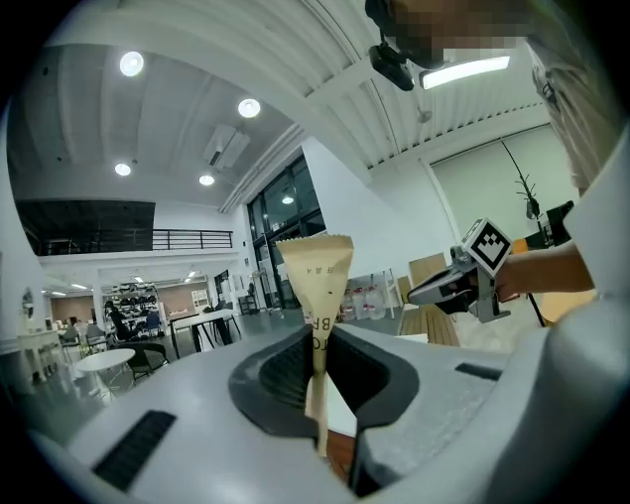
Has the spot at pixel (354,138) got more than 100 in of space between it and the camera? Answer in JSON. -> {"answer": false}
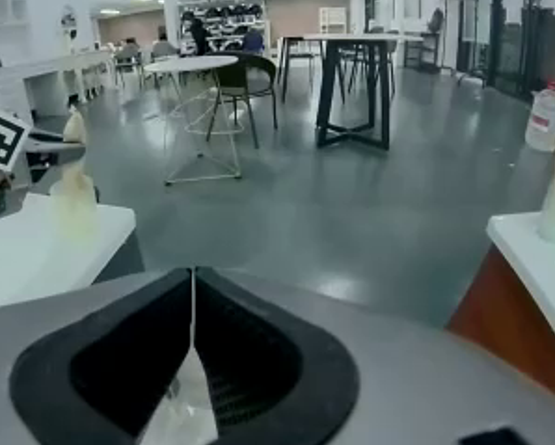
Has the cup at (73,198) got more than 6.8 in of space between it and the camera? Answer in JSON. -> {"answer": true}
